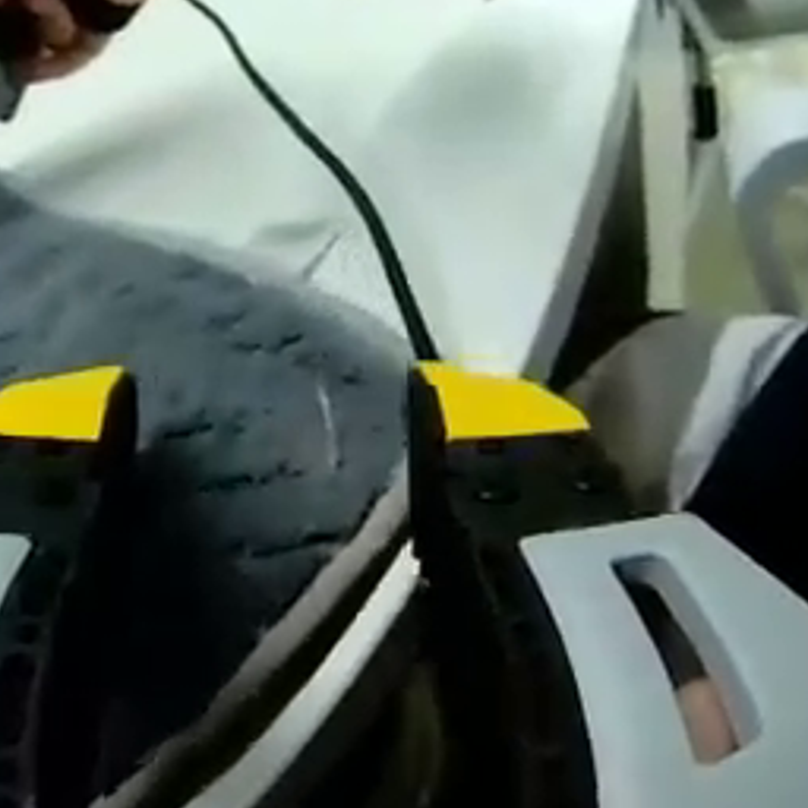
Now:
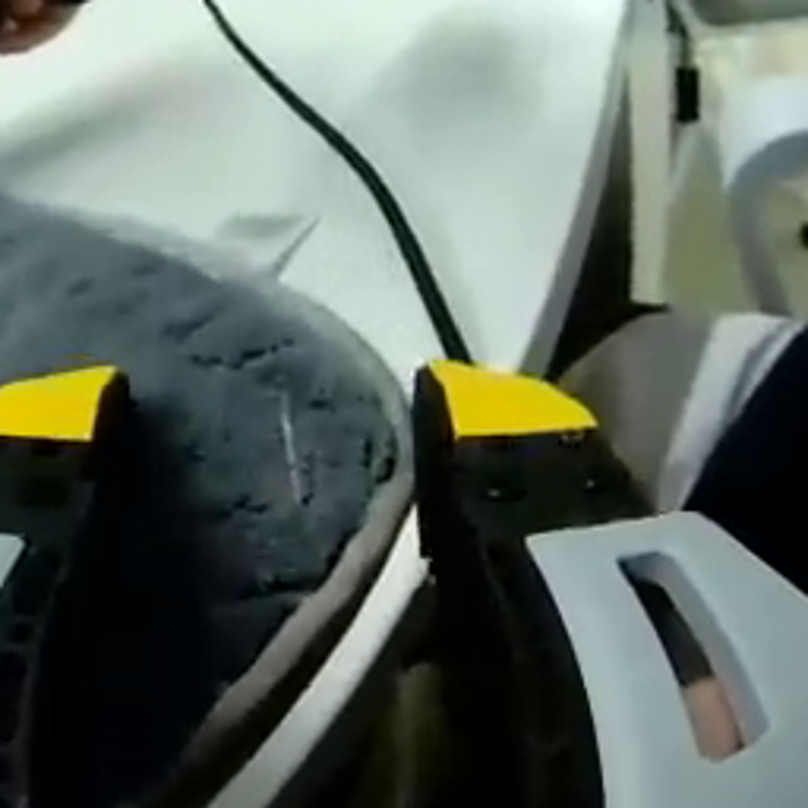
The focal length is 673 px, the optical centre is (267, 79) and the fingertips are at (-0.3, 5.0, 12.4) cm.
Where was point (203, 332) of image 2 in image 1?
[243, 325]
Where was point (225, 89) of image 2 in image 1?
[243, 119]
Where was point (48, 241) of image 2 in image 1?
[92, 251]
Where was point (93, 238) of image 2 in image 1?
[135, 247]
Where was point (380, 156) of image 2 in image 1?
[382, 184]
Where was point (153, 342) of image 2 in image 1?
[196, 332]
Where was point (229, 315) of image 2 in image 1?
[263, 312]
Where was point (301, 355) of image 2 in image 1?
[334, 341]
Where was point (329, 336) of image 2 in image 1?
[360, 328]
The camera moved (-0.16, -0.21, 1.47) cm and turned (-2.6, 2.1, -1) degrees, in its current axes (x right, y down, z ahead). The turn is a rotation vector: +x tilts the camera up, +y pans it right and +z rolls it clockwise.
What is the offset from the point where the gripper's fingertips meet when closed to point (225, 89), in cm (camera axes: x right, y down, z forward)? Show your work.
Match in image 1: (243, 119)
Lens distortion: small
Corrected for the turn = (243, 119) rotated by (2.6, -2.1, 1) degrees = (218, 88)
Parallax in x = 218 - 225 = -7 px, too small to triangulate
Depth: about 29.6 cm
Right of the camera = (x - centre x) * depth / focal length = (225 - 267) * 29.6 / 673 = -1.8 cm
Down from the camera = (y - centre y) * depth / focal length = (89 - 79) * 29.6 / 673 = 0.4 cm
From the fingertips = (right, down, depth) - fingertips = (-1.8, 0.4, 29.6) - (-0.3, 5.0, 12.4) = (-1.5, -4.6, 17.2) cm
If I closed now, would that point be between the fingertips? no
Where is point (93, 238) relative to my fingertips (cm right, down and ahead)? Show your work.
Match in image 1: (135, 247)
Lens distortion: too large to triangulate
Depth: about 18.8 cm
Right of the camera: about -5.1 cm
Down from the camera: about 4.6 cm
From the fingertips = (right, down, depth) - fingertips = (-5.1, 4.6, 18.8) - (-0.3, 5.0, 12.4) = (-4.8, -0.4, 6.4) cm
If I closed now, would that point be between the fingertips? no
